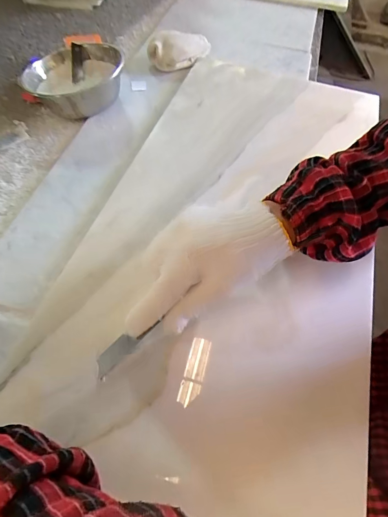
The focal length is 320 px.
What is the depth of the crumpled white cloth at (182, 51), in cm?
55.9
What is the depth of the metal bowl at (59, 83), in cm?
49.6
